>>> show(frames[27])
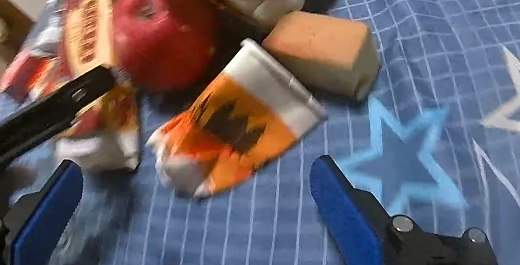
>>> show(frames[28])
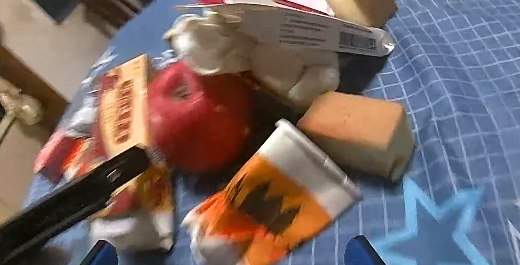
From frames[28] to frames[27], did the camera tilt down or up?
down
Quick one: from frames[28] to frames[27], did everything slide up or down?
up
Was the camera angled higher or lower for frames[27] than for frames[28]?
lower
